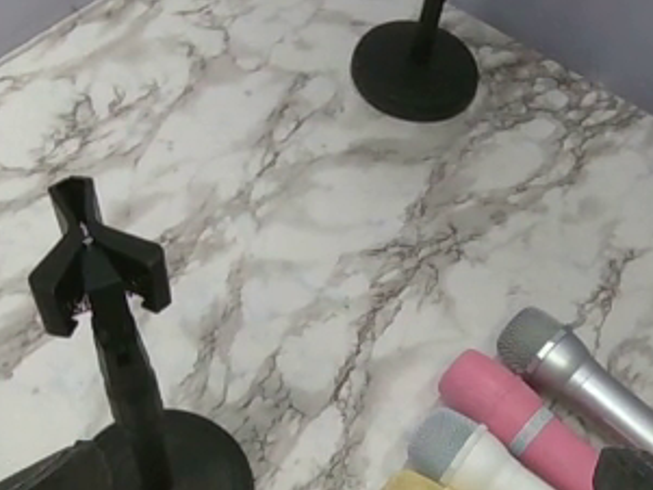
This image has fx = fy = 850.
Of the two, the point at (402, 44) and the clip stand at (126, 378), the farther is the point at (402, 44).
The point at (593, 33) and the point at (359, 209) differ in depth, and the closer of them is the point at (359, 209).
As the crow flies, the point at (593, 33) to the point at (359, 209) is 306 mm.
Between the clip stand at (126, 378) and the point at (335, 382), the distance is 208 mm.
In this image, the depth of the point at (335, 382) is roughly 563 mm.
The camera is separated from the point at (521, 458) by 506 mm.
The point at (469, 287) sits 620 mm from the camera.
